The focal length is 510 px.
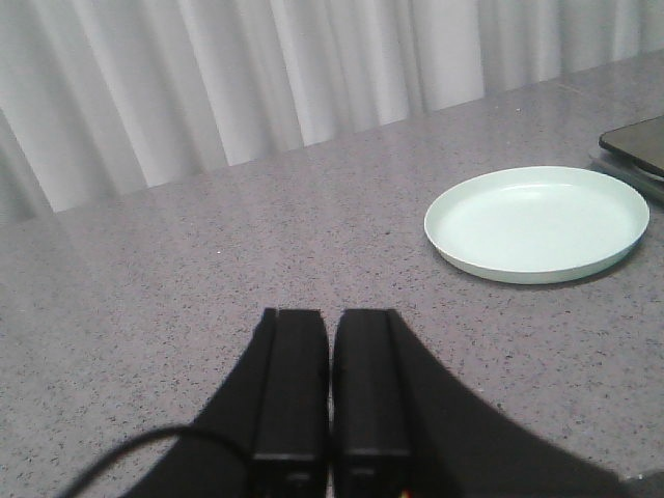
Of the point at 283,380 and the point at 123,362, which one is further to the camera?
the point at 123,362

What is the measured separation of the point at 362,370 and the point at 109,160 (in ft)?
2.697

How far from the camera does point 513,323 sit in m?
0.373

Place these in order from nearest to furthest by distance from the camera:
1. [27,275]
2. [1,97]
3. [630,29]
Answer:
[27,275], [1,97], [630,29]

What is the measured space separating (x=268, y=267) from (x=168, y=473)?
45.9 cm

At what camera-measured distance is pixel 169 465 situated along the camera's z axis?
0.218 feet

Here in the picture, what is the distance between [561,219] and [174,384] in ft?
1.196

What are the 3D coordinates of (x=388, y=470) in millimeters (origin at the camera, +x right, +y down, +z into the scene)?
(8, 37, 77)

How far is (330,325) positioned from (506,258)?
161 millimetres

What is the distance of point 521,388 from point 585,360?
48 millimetres

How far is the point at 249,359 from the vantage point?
93 mm

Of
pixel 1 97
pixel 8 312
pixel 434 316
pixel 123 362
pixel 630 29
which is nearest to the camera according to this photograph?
pixel 434 316

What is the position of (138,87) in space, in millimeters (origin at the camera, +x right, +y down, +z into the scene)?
(-290, -207, 766)

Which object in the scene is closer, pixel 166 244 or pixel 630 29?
pixel 166 244

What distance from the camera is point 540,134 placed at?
0.659 metres

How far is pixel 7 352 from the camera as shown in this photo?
1.627ft

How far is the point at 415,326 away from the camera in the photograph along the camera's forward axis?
15.48 inches

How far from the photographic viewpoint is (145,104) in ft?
2.554

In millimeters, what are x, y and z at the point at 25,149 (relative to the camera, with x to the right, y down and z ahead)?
(-463, -115, 774)

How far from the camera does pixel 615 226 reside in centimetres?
43.9

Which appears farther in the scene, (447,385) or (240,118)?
(240,118)

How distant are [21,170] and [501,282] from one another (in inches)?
29.42

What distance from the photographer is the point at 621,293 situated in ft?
1.232
